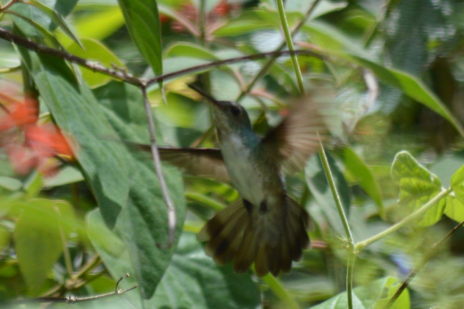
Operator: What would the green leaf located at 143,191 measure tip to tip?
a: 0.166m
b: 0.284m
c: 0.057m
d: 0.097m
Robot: d
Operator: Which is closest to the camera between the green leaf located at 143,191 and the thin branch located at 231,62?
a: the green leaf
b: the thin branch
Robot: b
